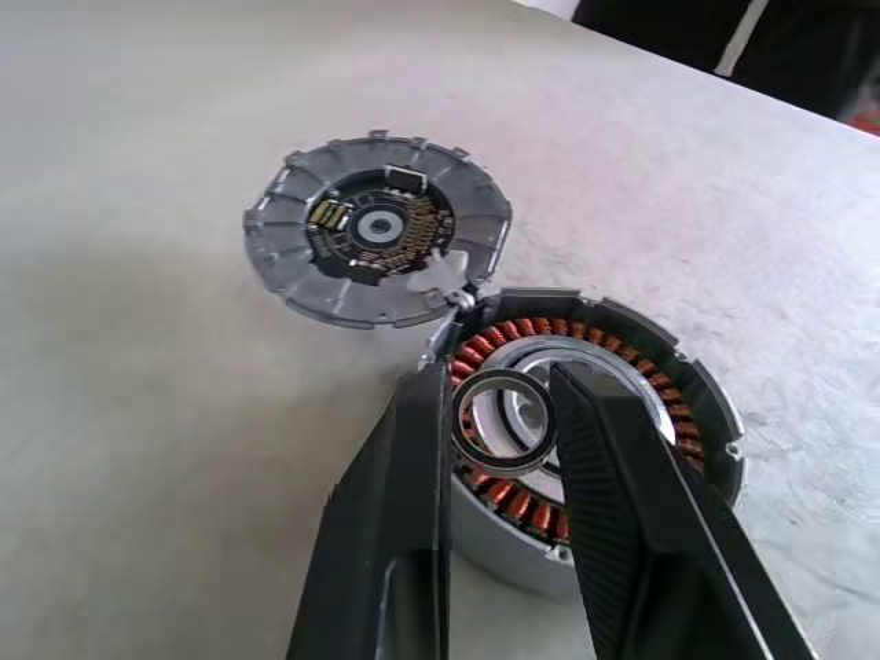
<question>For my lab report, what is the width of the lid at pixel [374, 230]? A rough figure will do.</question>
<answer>0.09m</answer>
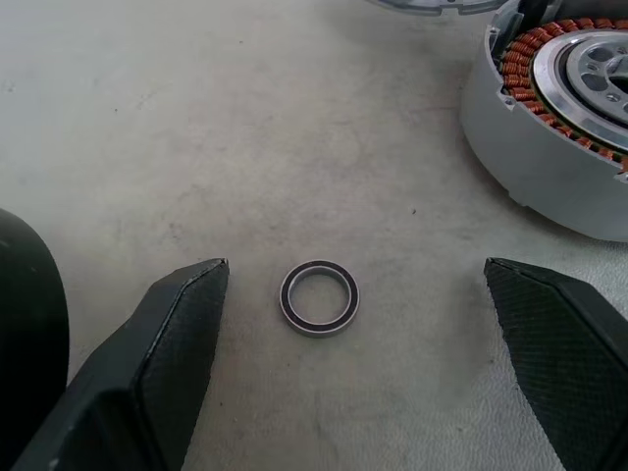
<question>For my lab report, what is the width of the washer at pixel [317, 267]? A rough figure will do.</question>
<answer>0.02m</answer>
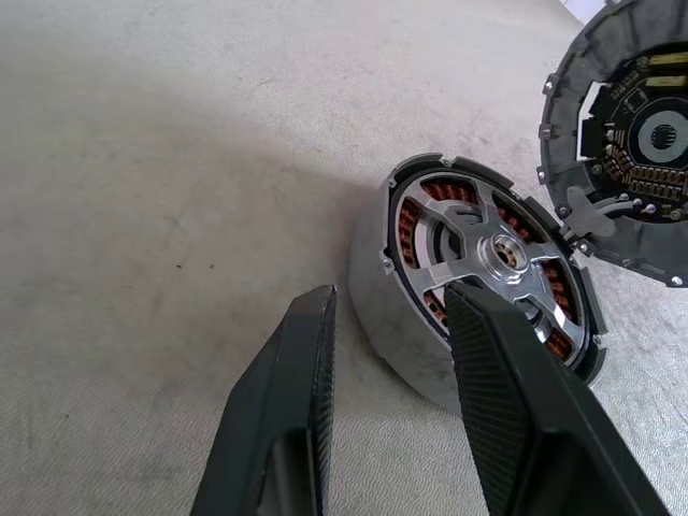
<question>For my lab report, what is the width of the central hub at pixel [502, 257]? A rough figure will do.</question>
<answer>0.02m</answer>
